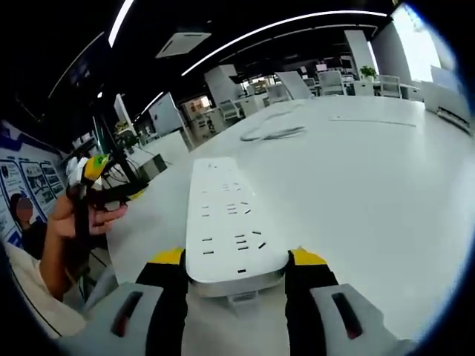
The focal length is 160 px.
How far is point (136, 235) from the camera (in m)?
0.216
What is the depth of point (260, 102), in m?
3.271
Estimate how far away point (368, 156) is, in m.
0.183
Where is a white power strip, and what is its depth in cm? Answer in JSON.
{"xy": [236, 256], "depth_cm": 9.0}
